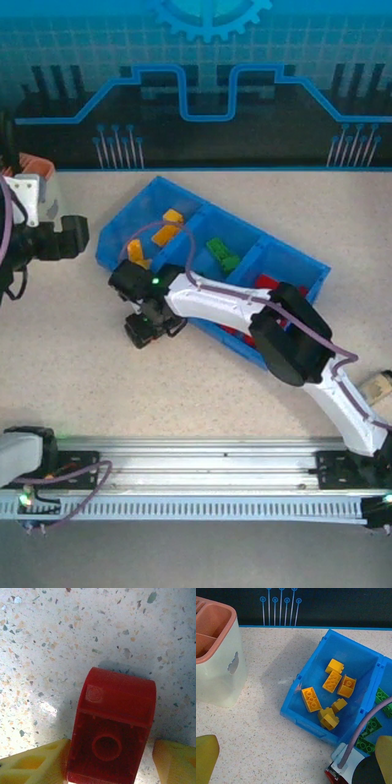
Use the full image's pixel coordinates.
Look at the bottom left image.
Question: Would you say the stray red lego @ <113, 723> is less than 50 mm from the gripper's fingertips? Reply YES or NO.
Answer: YES

